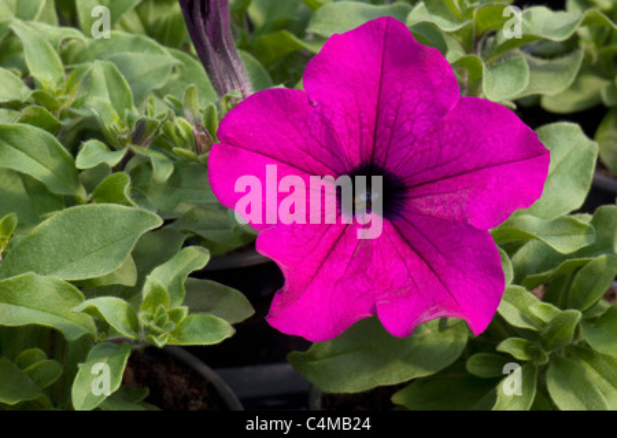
the magenta bloom how wide
In inches, please. Return JSON.
=> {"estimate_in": 2.6}
how long the green leaf at column 380, row 356 is? In inches, please. Return JSON.
=> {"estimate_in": 1.7}
how far away is the black plant pot at column 178, row 381 from the camera in this shot
In inches, please. Return JSON.
=> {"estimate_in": 13.4}
Give me the range from the camera to the green leaf at column 380, row 356. In inches, please. Return JSON.
=> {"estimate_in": 11.7}
